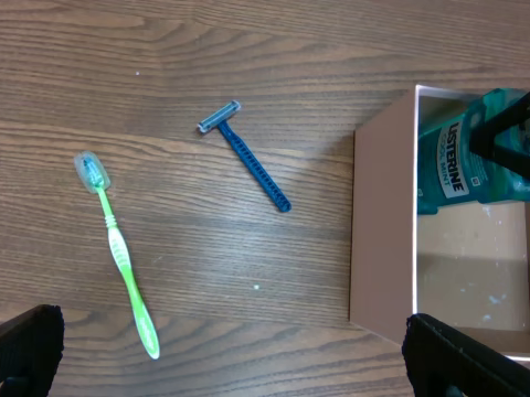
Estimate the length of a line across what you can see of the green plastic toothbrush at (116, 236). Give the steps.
Physical size ≈ 18.2 cm
Edges: (84, 151), (159, 350)
Size in the image = √((159 - 84)² + (350 - 151)²) = 213 px
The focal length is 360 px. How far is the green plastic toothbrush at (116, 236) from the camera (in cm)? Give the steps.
Distance from the camera = focal length × physical size / size in the image = 360 × 18.2 / 213 = 30.8 cm
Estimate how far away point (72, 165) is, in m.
0.32
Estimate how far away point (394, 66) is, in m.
0.37
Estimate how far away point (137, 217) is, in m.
0.32
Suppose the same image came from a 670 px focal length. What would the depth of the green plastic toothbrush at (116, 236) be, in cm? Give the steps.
Distance from the camera = focal length × physical size / size in the image = 670 × 18.2 / 213 = 57.2 cm
